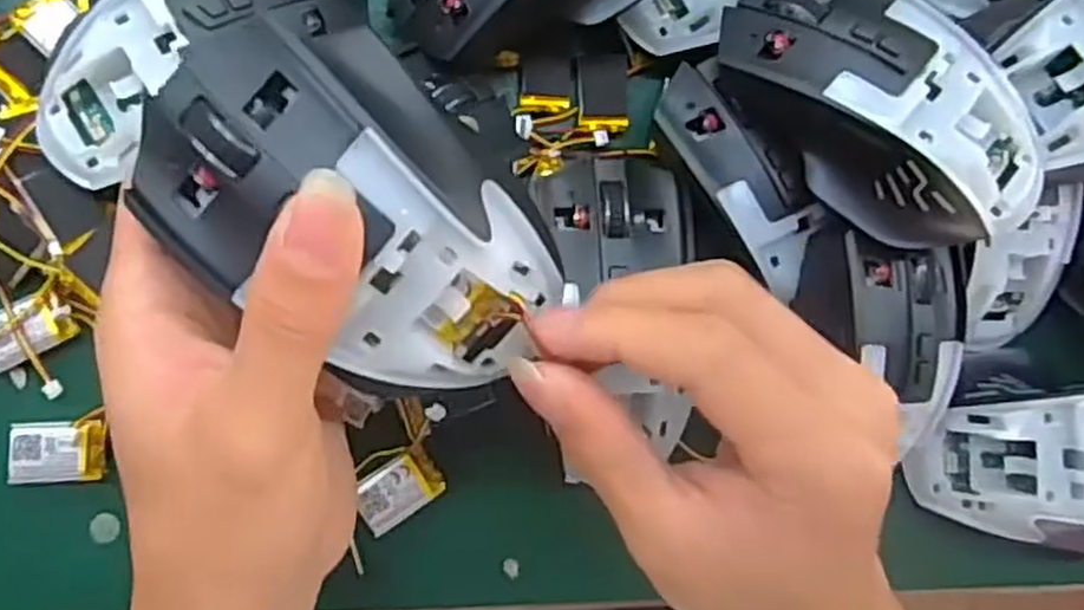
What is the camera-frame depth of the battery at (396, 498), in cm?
31.5
